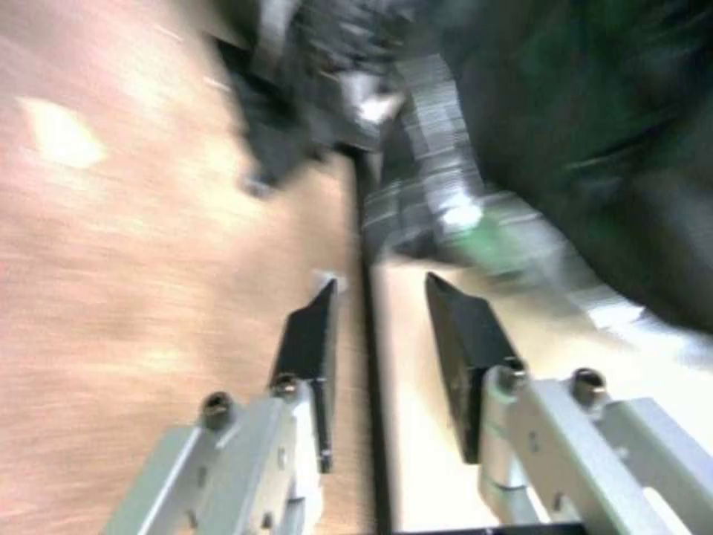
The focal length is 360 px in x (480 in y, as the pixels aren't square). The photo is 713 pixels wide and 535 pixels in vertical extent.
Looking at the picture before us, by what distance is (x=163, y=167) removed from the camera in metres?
0.38

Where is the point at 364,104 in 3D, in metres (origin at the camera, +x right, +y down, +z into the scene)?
(0.019, -0.276, 0.791)

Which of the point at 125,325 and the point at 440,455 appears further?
the point at 440,455

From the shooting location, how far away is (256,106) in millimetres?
557

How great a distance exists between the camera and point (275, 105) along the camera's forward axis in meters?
0.59

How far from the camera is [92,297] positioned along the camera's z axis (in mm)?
281

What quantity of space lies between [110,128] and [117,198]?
0.193 ft

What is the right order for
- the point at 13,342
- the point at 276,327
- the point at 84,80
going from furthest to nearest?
the point at 276,327
the point at 84,80
the point at 13,342

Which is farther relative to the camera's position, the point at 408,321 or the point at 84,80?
the point at 408,321

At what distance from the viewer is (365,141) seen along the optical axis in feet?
2.61

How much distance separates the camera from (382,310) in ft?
2.14

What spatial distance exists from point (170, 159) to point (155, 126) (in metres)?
0.03

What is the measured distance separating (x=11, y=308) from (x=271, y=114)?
0.41m

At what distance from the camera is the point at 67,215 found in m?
0.28

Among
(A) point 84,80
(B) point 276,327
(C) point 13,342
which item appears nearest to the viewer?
(C) point 13,342

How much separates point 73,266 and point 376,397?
433 millimetres

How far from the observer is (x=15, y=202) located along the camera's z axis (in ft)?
0.85

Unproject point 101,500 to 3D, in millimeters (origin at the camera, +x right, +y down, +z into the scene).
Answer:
(-177, 120, 247)

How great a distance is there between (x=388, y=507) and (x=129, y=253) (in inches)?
16.10

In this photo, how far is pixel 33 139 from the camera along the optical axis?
0.28m

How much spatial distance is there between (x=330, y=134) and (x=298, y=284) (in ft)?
0.86

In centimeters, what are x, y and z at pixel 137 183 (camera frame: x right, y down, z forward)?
(-21.3, -6.4, 34.8)

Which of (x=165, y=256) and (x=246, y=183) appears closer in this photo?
(x=165, y=256)
